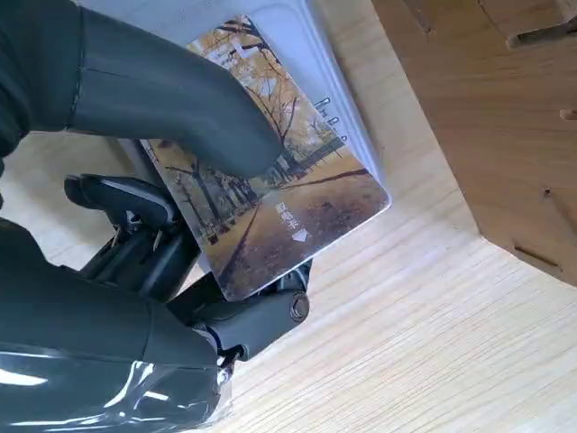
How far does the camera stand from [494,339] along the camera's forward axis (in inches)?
9.18

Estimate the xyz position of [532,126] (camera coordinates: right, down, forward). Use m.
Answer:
(0.084, -0.031, 0.138)

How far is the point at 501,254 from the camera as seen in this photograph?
21.9 cm

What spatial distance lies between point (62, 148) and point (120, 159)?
2.7cm

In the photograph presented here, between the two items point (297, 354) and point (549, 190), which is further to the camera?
point (297, 354)

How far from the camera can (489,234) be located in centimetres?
20.9

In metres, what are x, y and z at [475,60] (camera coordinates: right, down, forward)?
(0.069, -0.058, 0.147)

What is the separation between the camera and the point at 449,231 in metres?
0.210

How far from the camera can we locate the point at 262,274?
4.75 inches

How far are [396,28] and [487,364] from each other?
0.649 ft

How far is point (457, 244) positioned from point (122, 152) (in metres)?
0.179

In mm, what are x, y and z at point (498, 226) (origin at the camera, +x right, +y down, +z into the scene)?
(103, 5, 195)

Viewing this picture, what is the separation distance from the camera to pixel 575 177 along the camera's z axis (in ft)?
0.429

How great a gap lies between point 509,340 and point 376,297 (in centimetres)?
9.3

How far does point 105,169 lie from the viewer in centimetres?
18.7

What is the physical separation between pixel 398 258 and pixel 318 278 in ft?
0.144

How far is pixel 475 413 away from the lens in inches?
9.71

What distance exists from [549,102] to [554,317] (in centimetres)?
16.6

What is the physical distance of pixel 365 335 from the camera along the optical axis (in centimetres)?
21.6

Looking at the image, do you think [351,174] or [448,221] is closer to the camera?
[351,174]

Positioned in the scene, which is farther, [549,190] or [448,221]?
[448,221]
